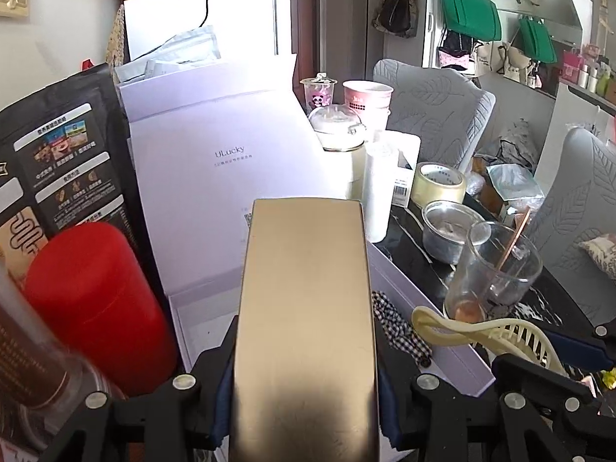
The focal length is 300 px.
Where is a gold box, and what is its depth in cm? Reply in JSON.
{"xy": [305, 398], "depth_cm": 8.3}
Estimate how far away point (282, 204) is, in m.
0.12
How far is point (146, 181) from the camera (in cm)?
29.9
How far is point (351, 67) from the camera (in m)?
2.81
